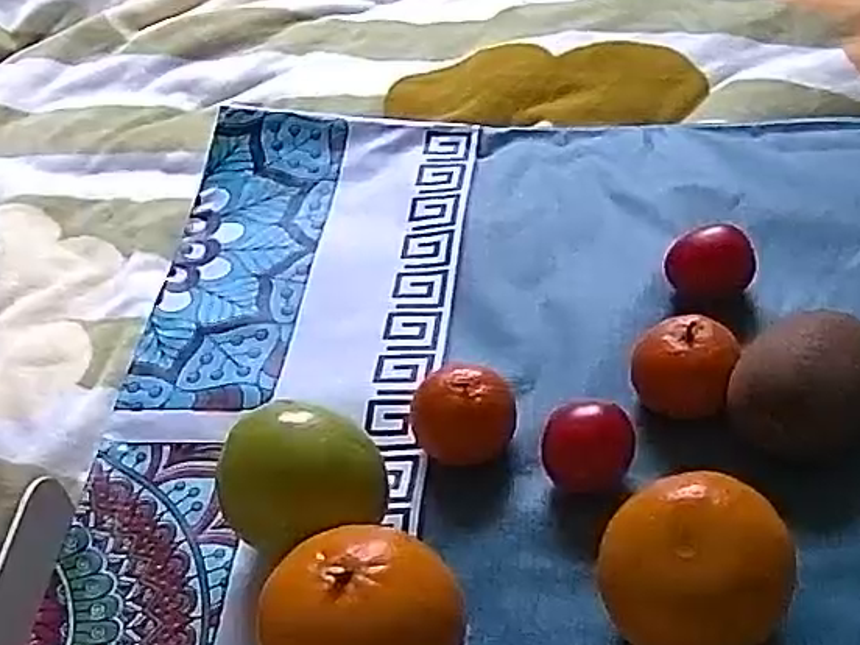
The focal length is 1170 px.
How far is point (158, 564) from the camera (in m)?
0.382
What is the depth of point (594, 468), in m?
0.383
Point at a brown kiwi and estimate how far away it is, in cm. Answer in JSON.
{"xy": [806, 382], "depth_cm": 38.1}
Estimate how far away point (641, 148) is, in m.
0.529
